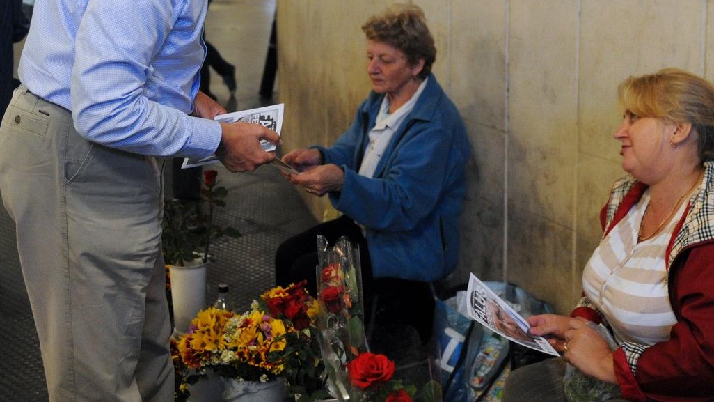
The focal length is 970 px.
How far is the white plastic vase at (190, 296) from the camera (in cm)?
380.7
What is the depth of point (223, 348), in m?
2.754
